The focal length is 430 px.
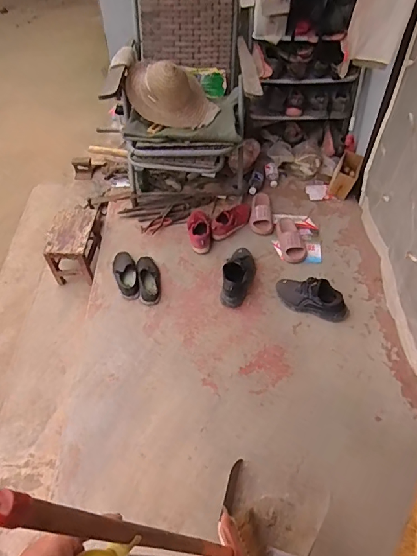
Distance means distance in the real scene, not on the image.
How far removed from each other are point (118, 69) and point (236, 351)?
121.5 cm

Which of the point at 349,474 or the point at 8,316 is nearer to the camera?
the point at 349,474

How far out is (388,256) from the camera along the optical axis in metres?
1.73

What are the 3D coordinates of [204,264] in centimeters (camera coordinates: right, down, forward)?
(-1.5, -5.9, 180.5)

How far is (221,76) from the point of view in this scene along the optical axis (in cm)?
195.7

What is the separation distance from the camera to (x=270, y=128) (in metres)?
2.22

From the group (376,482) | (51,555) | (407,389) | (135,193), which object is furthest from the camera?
(135,193)

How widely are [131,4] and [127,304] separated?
130.5 centimetres

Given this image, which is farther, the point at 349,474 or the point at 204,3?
the point at 204,3

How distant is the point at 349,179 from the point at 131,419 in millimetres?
1425

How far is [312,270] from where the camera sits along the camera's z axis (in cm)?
176.3

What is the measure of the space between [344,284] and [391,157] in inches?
20.99

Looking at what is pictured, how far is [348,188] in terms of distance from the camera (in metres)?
2.00

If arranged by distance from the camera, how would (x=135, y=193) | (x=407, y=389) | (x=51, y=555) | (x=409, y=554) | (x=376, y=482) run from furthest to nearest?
(x=135, y=193), (x=407, y=389), (x=376, y=482), (x=409, y=554), (x=51, y=555)

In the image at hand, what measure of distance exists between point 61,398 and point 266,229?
3.582ft

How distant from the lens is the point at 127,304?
1.66m

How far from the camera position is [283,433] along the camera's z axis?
134.8 centimetres

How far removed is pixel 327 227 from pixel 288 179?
0.34 meters

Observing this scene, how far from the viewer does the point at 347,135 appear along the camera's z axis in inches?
80.75

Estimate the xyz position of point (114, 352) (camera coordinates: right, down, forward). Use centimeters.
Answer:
(-33.4, 26.7, 152.3)

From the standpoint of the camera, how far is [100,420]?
138.0cm

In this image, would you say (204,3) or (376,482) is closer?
(376,482)

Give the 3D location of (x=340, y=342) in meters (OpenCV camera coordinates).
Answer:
(0.484, 0.235, 1.562)
